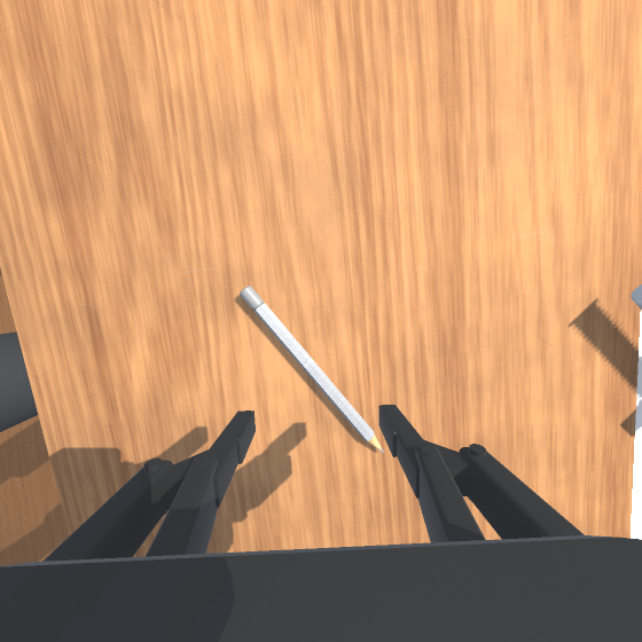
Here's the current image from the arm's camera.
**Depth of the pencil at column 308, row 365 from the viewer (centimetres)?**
around 16.4 centimetres

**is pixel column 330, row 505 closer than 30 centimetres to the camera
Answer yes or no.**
yes

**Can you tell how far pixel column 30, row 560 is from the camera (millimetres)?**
around 988 millimetres

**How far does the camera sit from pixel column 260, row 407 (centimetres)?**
around 17.5 centimetres

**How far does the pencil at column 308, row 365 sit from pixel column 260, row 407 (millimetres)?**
around 46 millimetres

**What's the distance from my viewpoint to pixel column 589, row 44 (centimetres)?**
around 15.3 centimetres

